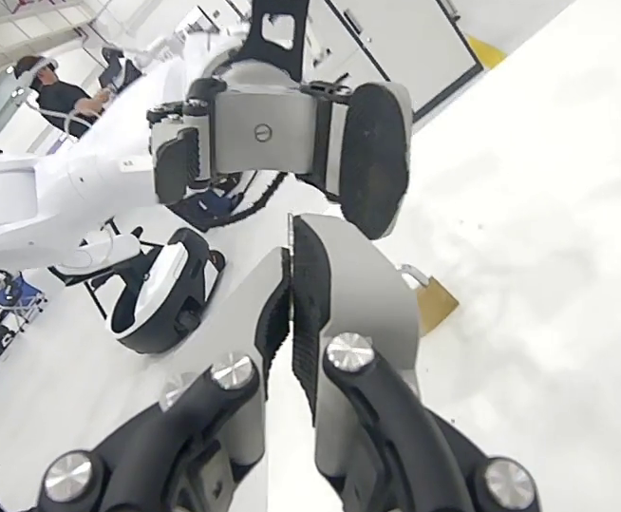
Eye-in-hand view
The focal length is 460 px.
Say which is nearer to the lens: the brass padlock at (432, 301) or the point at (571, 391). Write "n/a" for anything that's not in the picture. The closer one is the point at (571, 391).
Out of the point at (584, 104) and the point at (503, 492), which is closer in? The point at (503, 492) is nearer.
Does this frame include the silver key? no
